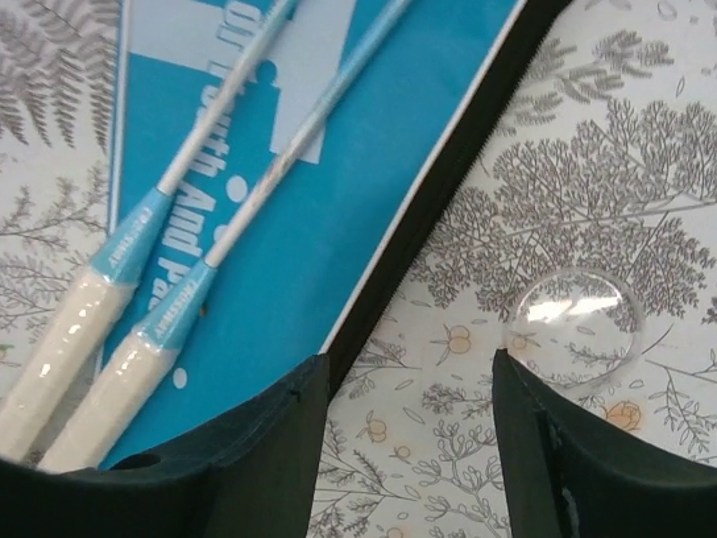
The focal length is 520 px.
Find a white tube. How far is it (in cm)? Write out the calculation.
Pixel: (81, 322)
Edge pixels: (34, 353), (73, 377)
Size in the image = √((73 − 34)² + (377 − 353)²) = 46 px
True size ≈ 2.2 cm
Distance = focal length × true size / size in the image = 520 × 2.2 / 46 = 24.9 cm
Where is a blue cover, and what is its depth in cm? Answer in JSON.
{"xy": [286, 282], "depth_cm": 24.0}
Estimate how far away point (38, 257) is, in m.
0.28
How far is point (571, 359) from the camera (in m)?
0.26
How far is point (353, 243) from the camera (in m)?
0.23
